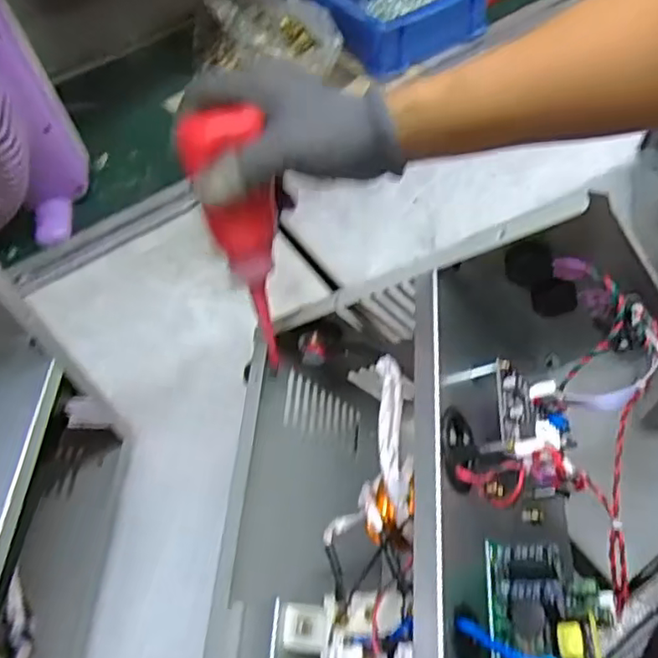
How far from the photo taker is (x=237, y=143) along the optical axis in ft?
1.102

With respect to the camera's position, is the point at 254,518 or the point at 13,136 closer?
the point at 254,518

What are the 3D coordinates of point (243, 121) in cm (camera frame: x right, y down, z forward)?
(-4.8, -11.5, 34.2)

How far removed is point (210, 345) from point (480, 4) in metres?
0.631

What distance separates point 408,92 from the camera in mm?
347

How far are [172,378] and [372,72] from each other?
0.539 m

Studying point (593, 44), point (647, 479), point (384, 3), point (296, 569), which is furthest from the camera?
point (384, 3)

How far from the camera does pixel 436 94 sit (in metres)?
0.348

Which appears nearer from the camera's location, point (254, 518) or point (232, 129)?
point (232, 129)

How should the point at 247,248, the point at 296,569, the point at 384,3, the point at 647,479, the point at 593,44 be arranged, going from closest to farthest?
the point at 593,44
the point at 247,248
the point at 296,569
the point at 647,479
the point at 384,3

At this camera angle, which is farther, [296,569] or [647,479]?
[647,479]

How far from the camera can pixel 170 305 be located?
26.06 inches

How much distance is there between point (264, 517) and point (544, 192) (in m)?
0.486

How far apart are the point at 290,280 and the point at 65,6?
94.7 centimetres

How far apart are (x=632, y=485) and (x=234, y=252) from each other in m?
0.403

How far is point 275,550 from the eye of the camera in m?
0.469

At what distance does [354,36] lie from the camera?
0.841m

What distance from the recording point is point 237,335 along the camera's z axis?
0.644 m

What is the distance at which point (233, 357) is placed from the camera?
637mm

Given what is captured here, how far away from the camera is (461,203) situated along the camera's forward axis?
0.709 m

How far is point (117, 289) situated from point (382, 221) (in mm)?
307

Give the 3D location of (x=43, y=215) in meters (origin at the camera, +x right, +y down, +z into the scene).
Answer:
(-0.340, -0.135, 0.732)

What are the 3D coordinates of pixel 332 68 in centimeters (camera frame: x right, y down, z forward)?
(0.5, -34.7, 81.6)
